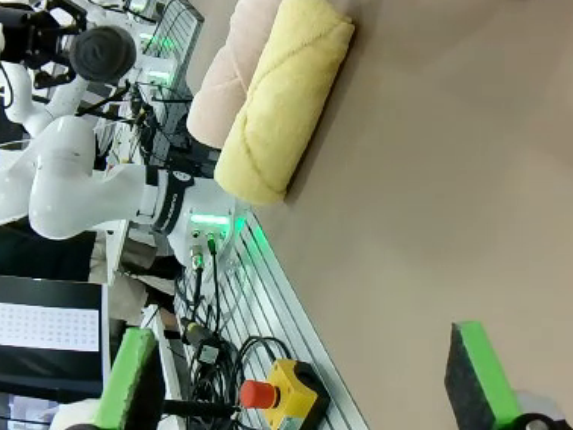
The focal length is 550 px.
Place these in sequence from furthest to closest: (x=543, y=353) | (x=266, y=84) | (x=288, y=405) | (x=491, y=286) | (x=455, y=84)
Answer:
(x=288, y=405)
(x=266, y=84)
(x=455, y=84)
(x=491, y=286)
(x=543, y=353)

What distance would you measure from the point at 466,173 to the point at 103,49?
0.499 metres

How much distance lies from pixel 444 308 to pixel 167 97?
1926 mm

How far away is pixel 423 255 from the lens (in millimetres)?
372

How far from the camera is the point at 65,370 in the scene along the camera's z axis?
48.01 inches

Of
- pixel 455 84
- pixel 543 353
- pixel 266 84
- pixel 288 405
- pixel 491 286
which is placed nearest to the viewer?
pixel 543 353

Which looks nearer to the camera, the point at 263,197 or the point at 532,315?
the point at 532,315

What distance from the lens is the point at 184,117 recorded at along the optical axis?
217.1cm

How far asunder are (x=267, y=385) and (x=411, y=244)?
37.6 cm

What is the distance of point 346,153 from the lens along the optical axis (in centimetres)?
49.7

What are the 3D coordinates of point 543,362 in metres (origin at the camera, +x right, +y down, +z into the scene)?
(0.135, 0.079, 0.264)

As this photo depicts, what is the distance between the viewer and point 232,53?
66.4 centimetres

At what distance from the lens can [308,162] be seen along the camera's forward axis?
1.835 feet

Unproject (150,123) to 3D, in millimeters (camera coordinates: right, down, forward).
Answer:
(-577, -386, 2274)

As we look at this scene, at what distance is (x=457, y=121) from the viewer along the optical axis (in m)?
0.369

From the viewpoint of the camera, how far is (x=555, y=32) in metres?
0.299

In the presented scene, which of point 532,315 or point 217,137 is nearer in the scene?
point 532,315

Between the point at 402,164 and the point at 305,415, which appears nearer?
the point at 402,164

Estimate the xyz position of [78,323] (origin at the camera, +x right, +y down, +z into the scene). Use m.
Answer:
(-0.534, 0.277, 1.329)

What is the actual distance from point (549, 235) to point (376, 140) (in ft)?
0.670

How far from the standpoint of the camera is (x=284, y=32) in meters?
0.509

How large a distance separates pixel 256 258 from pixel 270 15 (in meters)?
0.460

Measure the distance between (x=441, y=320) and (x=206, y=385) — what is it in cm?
77.3
